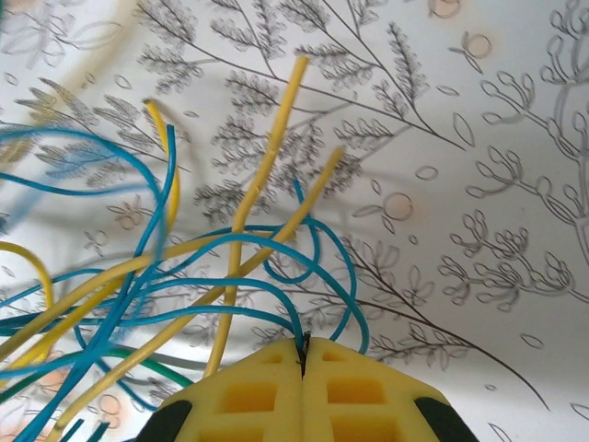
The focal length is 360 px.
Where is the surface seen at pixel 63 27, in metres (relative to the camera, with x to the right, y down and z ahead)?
(-0.087, -0.072, 0.132)

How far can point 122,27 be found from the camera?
12.8cm

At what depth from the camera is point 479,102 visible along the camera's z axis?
11.0 cm

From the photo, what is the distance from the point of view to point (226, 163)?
0.408 feet

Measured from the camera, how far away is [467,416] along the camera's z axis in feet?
0.378

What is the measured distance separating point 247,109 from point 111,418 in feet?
0.416

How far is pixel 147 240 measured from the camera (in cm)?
12.9

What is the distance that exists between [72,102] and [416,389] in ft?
0.480

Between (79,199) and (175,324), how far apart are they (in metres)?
0.060

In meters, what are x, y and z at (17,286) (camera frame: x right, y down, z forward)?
(-0.111, 0.026, 0.141)

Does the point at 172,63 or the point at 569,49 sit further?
the point at 172,63

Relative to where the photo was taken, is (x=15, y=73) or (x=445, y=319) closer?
(x=445, y=319)

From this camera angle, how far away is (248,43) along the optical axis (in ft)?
0.398

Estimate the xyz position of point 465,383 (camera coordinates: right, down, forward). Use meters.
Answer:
(0.054, 0.052, 0.115)

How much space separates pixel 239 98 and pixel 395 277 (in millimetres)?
80

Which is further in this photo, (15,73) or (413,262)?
(15,73)

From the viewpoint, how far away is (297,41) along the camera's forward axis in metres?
0.119

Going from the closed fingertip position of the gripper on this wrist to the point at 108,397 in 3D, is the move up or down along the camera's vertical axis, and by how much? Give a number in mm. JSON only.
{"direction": "down", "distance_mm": 32}

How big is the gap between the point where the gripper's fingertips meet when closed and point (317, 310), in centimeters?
2.9

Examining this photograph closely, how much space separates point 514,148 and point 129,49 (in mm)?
135

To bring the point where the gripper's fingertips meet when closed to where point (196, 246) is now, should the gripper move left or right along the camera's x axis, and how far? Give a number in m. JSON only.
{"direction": "left", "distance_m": 0.035}

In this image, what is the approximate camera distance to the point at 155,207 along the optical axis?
12.9 centimetres

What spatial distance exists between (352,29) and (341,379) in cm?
10.4

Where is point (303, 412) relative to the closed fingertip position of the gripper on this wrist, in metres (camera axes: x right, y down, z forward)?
(0.000, -0.003, -0.033)

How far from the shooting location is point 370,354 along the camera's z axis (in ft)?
0.392
